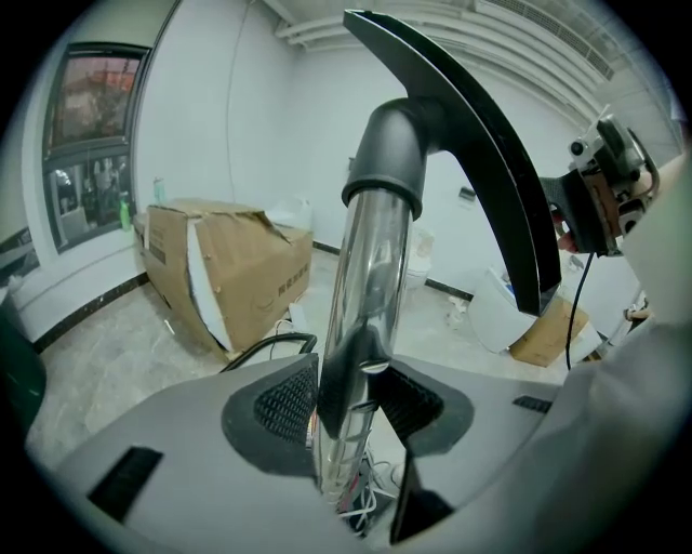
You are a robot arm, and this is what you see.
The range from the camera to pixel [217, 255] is 435 mm.
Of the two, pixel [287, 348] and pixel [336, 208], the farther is pixel [336, 208].
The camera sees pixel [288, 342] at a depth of 808 mm.
